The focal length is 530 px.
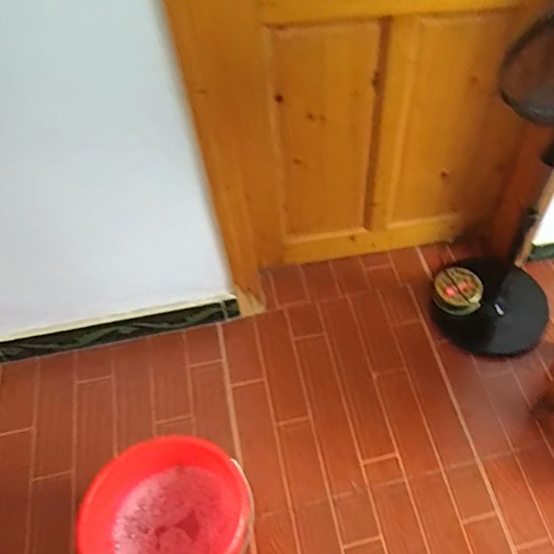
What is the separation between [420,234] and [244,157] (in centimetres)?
64.9

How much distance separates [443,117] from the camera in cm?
138.9

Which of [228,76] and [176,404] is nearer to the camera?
[228,76]

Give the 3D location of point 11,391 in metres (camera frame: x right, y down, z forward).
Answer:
(-0.717, 0.331, 1.581)

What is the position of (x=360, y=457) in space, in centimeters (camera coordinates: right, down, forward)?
(21.7, 46.9, 130.3)

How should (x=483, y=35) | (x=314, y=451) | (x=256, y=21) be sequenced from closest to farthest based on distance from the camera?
1. (x=256, y=21)
2. (x=483, y=35)
3. (x=314, y=451)

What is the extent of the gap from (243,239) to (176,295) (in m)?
0.240

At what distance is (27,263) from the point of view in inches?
54.54

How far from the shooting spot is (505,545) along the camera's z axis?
112.1cm

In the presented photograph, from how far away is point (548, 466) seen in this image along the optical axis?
121.9 centimetres

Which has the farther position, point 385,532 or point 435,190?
point 435,190

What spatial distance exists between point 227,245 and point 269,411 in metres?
0.478

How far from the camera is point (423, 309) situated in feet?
5.252

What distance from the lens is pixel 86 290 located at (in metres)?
1.472

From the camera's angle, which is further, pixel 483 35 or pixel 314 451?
pixel 314 451

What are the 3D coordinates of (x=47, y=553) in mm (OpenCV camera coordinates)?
(-524, 651, 1266)

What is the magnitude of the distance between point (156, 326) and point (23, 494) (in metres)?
0.537

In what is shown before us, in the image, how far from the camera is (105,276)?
56.81 inches

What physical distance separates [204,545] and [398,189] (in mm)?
1079

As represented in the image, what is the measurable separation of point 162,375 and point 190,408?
137 mm

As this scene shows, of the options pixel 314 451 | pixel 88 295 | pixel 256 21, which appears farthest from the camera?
pixel 88 295

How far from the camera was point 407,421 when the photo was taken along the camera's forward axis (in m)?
1.338

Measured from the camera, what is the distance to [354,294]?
1.646 m
